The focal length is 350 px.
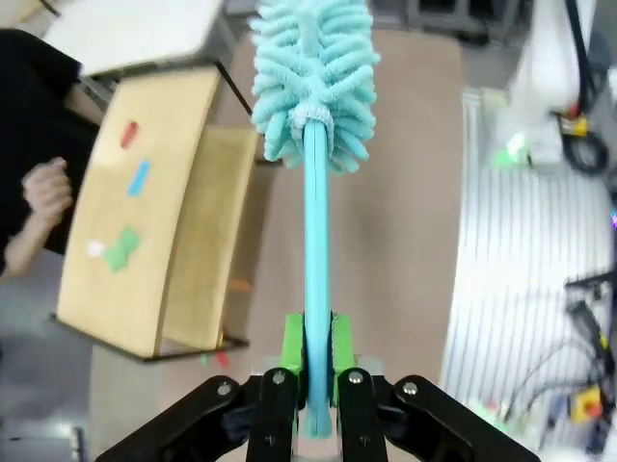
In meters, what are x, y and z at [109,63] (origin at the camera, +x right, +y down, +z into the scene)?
(-0.731, -0.628, 0.999)

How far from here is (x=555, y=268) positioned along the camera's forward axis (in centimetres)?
74.2

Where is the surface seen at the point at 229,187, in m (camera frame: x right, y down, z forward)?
(-0.146, -0.089, 0.604)

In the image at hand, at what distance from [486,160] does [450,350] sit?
0.495m

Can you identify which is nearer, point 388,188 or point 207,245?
point 207,245

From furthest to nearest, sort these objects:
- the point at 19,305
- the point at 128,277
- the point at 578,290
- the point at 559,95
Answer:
1. the point at 19,305
2. the point at 578,290
3. the point at 559,95
4. the point at 128,277

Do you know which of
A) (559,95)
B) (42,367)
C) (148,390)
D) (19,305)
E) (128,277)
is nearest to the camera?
(128,277)

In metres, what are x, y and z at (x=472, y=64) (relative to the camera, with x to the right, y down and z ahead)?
(0.824, -0.887, 1.518)

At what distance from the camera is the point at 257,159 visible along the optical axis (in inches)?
31.09

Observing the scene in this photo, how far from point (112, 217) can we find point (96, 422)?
199.5 cm

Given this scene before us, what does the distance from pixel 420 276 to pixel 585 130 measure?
657 millimetres

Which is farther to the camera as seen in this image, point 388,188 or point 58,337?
point 58,337

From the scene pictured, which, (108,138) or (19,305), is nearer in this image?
(108,138)

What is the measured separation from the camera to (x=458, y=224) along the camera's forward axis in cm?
67.7

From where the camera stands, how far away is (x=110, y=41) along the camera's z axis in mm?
1033

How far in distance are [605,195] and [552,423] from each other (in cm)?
64.2

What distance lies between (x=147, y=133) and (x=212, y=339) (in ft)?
1.127

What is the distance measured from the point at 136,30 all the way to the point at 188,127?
97.1cm

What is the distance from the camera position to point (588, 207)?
0.750 meters

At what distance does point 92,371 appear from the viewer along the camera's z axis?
5.674 ft

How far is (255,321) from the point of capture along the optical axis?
711 mm

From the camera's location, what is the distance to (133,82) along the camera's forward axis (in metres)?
0.481

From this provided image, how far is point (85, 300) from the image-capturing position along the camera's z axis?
1.358ft
